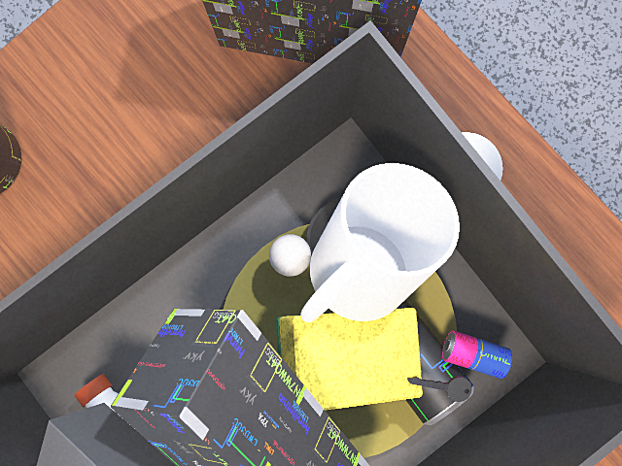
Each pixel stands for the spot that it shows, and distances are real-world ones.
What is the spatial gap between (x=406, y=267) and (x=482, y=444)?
0.160m

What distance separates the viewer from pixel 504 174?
2.168 feet

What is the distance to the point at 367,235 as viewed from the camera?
549 mm

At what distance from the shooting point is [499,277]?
58.2cm

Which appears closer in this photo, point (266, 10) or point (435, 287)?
point (266, 10)

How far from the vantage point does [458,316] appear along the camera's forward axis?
0.647 m

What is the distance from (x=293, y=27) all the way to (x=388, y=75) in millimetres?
148

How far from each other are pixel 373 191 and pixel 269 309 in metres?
0.197

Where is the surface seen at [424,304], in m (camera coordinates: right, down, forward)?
(0.102, 0.064, 0.634)

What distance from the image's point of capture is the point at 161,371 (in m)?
0.417

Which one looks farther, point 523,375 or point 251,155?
point 523,375

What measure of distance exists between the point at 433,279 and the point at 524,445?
0.169m

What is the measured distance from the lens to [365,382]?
526 millimetres

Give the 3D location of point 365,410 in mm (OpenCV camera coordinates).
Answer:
(49, 160, 632)

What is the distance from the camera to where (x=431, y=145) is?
49.4 cm

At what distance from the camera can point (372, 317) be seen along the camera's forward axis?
1.705ft

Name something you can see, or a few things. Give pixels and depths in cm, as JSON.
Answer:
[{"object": "key", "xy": [450, 386], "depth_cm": 54.3}, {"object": "ball", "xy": [290, 255], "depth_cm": 56.6}]

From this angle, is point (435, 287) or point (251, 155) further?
point (435, 287)
